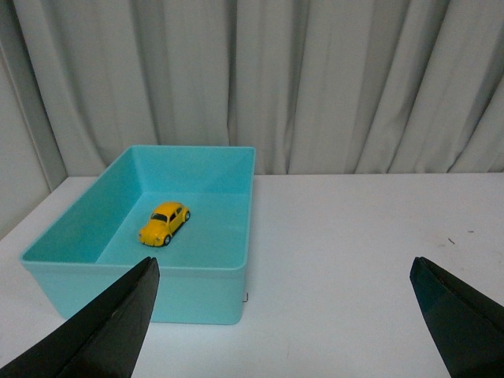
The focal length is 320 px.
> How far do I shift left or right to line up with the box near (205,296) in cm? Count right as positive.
-5.7
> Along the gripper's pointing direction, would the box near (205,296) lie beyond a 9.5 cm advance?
Yes
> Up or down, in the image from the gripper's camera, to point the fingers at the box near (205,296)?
down
